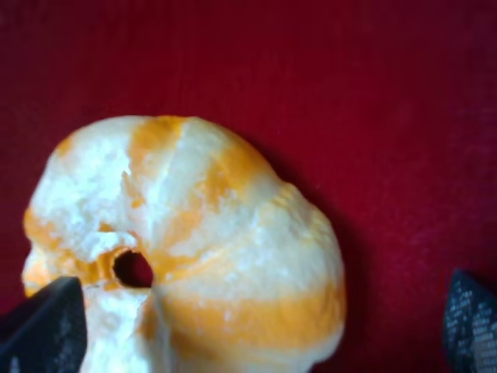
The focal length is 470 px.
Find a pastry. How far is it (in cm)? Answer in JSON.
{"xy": [210, 249], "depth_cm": 12.8}
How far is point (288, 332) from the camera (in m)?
0.128
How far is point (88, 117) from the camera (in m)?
0.165
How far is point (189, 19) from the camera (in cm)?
16.3
